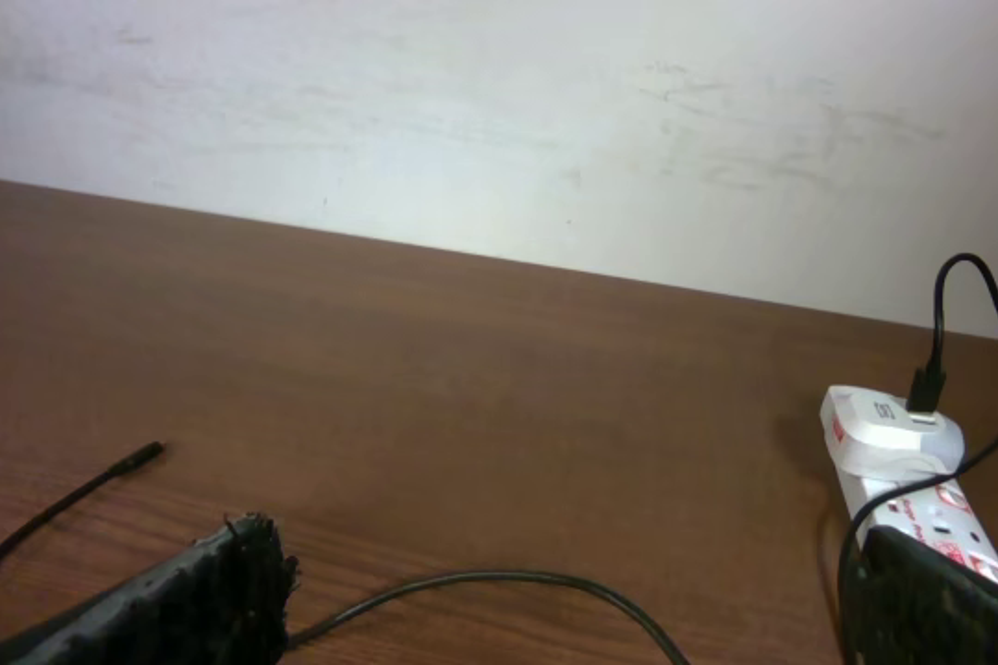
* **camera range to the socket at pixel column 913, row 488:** 338 mm
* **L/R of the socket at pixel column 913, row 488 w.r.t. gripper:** right
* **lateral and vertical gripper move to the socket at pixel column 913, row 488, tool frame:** right 191 mm, down 151 mm
